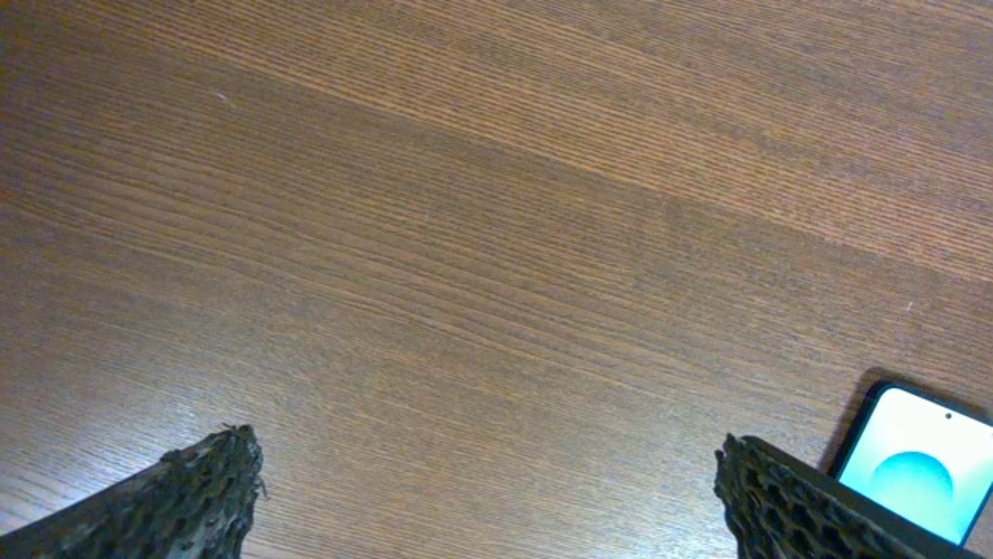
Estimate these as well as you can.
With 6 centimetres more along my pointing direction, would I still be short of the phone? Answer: yes
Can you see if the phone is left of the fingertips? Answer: no
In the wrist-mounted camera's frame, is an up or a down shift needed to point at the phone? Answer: down
